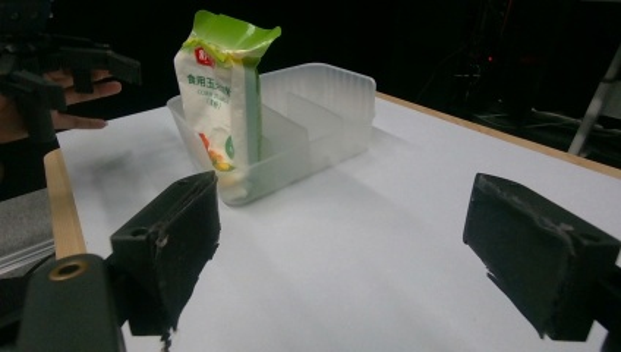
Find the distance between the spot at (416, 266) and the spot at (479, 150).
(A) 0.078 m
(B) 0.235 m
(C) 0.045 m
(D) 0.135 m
B

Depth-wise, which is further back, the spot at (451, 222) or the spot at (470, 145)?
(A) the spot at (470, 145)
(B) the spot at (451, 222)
A

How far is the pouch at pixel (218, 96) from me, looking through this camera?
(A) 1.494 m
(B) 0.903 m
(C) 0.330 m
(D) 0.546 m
C

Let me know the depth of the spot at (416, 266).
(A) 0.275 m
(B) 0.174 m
A

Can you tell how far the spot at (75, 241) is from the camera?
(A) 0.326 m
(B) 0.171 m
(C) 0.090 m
A

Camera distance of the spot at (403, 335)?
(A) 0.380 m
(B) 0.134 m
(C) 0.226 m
C

